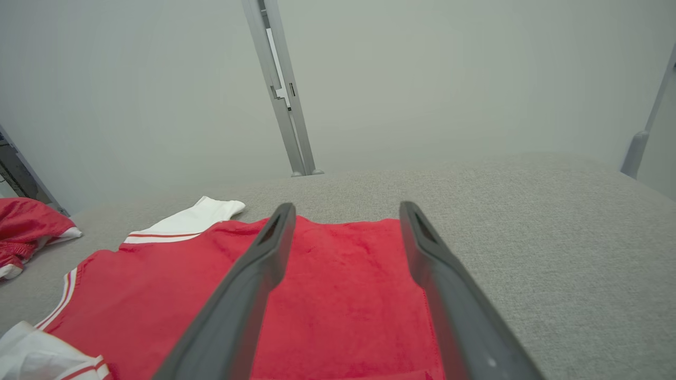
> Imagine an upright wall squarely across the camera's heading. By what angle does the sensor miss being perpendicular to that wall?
About 62 degrees.
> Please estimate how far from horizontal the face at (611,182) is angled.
About 0 degrees.
